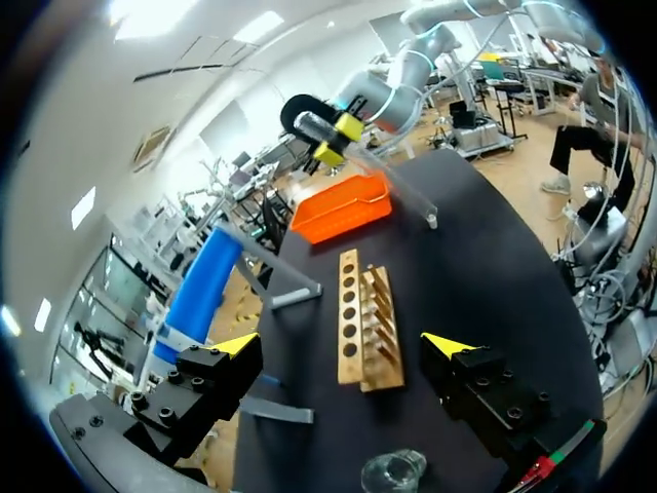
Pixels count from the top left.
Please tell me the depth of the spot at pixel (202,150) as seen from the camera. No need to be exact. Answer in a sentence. The spot at pixel (202,150) is at a depth of 194 inches.
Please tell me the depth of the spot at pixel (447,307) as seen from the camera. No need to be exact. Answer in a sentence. The spot at pixel (447,307) is at a depth of 13 inches.
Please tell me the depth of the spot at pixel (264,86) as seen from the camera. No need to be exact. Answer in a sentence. The spot at pixel (264,86) is at a depth of 149 inches.
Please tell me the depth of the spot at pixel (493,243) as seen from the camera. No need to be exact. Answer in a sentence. The spot at pixel (493,243) is at a depth of 14 inches.
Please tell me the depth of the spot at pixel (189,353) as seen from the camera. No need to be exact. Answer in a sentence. The spot at pixel (189,353) is at a depth of 3 inches.
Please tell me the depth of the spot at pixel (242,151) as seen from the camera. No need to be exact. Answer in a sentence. The spot at pixel (242,151) is at a depth of 197 inches.
